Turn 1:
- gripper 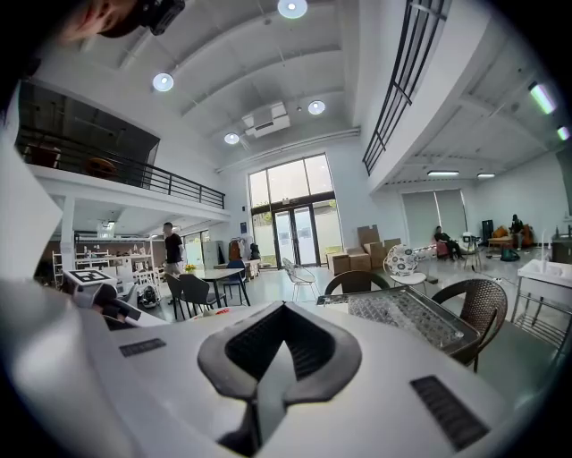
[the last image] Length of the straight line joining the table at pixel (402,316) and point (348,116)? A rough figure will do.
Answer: 5.3 m
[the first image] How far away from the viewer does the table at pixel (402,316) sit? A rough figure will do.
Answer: 0.4 m
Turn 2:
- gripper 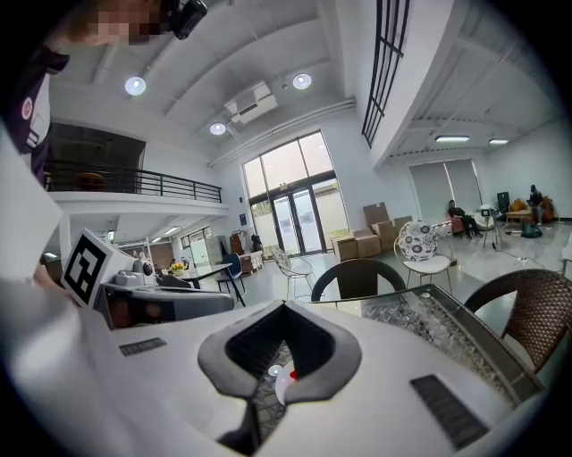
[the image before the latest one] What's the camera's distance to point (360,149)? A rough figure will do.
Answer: 3.7 m
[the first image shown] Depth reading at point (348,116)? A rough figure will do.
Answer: 3.4 m
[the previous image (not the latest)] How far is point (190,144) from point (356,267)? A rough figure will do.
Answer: 6.1 m
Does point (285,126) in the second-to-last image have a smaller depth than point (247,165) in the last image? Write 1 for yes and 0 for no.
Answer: 1
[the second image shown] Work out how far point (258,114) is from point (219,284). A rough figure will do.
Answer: 4.6 m
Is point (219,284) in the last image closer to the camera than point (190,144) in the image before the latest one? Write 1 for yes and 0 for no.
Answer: 1
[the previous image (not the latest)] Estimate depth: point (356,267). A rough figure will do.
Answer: 2.9 m
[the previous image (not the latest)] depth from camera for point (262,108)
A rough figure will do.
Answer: 2.9 m
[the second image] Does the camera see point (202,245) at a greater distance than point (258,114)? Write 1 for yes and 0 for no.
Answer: 1
